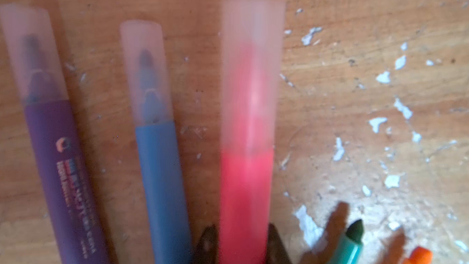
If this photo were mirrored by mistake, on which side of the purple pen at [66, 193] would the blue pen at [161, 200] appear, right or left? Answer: left
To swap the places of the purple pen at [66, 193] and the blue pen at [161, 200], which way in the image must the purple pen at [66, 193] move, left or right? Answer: right
